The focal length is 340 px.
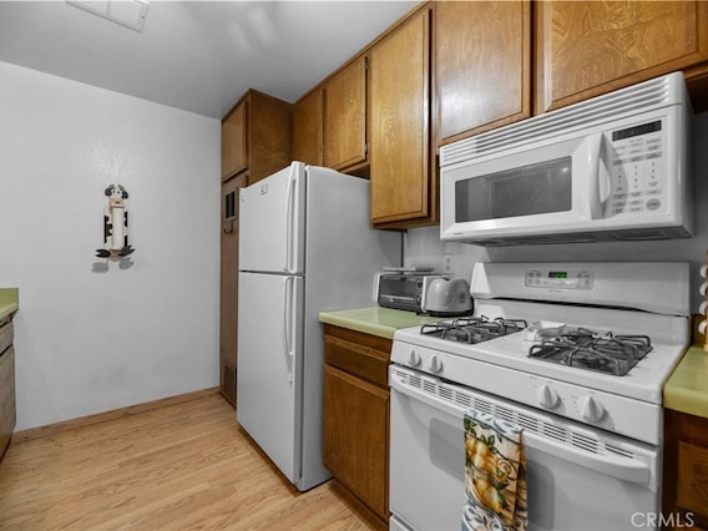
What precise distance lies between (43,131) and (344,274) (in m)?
2.31

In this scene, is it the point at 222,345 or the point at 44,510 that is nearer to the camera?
the point at 44,510

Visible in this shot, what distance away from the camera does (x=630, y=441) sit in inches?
28.0

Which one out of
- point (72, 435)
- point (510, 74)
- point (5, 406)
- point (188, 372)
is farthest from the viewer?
point (188, 372)

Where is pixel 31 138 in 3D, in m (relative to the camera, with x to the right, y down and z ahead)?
(-2.12, -0.84, 2.36)

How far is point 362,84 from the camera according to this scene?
6.59ft

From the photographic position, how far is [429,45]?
1.59m

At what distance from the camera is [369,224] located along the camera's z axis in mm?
1949

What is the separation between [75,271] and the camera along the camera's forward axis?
249 cm

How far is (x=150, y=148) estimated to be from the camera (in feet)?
9.01

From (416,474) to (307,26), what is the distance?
2.17 m

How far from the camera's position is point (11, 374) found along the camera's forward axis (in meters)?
2.19

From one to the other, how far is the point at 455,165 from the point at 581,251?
62 centimetres

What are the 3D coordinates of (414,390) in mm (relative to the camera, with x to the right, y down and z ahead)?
(207, 423, 1144)

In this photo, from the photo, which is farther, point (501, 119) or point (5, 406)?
point (5, 406)

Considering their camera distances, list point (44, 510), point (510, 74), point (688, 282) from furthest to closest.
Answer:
point (44, 510) > point (510, 74) > point (688, 282)

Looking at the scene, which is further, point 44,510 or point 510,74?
point 44,510

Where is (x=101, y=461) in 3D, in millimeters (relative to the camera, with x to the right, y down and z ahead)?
(-1456, 1139, 2048)

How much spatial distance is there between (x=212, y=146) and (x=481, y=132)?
8.08 ft

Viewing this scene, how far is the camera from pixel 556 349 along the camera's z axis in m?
0.96

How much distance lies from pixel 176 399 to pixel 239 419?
33.6 inches

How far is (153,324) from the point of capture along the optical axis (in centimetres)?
278

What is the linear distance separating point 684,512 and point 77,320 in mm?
3206
